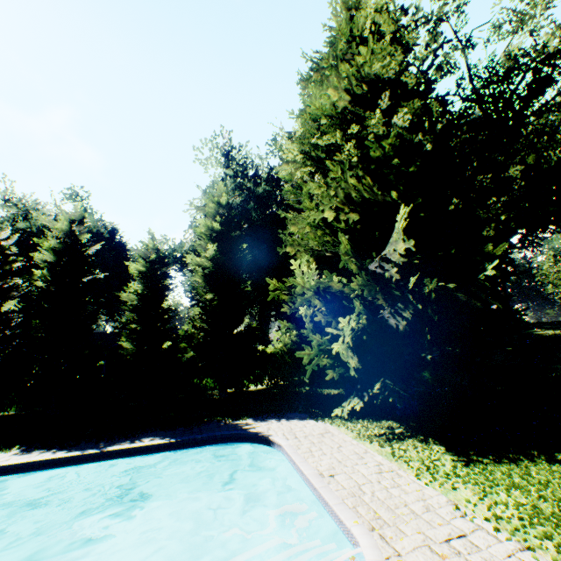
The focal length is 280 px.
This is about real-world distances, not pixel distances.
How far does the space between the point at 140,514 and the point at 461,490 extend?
35.5 ft

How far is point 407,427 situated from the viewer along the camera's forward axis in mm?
11711

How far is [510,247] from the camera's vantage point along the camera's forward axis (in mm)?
11523

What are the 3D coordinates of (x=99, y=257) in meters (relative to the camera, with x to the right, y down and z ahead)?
(-24.78, -3.18, 38.41)

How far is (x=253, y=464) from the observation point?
38.4ft

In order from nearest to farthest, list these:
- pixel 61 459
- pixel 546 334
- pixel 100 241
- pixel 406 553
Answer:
pixel 406 553 < pixel 61 459 < pixel 546 334 < pixel 100 241

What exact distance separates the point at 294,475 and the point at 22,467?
985 centimetres

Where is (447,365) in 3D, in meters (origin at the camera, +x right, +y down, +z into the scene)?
(7.37, 3.77, 12.38)

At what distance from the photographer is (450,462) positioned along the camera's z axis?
827cm

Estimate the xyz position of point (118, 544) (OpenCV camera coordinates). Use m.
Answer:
(-5.13, 8.38, 8.90)

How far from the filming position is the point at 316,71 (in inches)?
686

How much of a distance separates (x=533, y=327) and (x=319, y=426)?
31203 millimetres

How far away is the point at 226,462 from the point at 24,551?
22.0ft

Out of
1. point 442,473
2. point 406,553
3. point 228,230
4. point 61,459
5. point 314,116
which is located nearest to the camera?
point 406,553

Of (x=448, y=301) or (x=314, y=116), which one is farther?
(x=314, y=116)

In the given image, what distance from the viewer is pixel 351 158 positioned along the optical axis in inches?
606

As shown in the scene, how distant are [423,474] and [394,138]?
40.4ft

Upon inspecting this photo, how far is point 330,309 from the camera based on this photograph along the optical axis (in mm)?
13297

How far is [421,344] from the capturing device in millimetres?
11273

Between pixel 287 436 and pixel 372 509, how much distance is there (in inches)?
220

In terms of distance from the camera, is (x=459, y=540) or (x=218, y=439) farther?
(x=218, y=439)

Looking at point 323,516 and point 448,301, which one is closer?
point 323,516

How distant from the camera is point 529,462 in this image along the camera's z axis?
7949 millimetres
